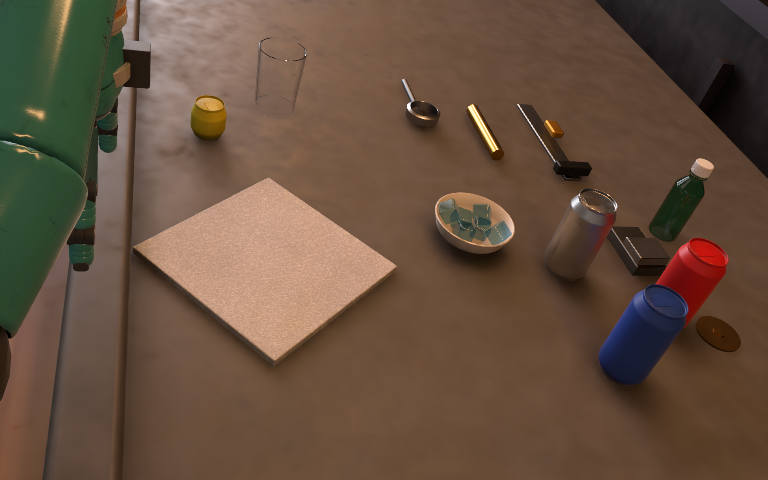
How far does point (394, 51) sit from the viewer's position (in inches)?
53.43

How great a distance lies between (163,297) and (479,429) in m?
0.36

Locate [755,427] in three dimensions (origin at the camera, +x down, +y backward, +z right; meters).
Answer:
(0.217, -0.839, 0.430)

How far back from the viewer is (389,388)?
0.76 m

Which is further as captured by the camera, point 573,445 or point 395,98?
point 395,98

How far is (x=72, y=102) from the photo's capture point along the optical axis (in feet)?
1.18

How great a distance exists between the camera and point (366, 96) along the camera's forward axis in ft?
3.96

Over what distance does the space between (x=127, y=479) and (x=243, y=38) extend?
84.7cm

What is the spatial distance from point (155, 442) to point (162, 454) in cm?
1.4

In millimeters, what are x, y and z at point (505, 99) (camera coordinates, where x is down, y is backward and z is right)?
(-255, -1315, 220)

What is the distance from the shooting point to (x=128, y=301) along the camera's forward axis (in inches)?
28.88

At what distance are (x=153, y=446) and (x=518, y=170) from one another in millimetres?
711

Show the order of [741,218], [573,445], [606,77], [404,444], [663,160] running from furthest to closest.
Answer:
1. [606,77]
2. [663,160]
3. [741,218]
4. [573,445]
5. [404,444]

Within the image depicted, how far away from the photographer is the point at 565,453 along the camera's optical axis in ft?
2.46

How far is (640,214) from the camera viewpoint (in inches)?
44.39

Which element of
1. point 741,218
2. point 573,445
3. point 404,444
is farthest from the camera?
point 741,218

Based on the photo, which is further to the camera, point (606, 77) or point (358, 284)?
point (606, 77)

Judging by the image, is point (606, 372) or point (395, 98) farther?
point (395, 98)

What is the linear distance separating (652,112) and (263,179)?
834 millimetres

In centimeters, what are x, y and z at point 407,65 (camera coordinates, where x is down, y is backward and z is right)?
(-31.9, -132.6, 4.3)

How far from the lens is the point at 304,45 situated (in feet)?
4.24

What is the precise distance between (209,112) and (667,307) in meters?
0.63

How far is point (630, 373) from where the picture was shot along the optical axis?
0.82m
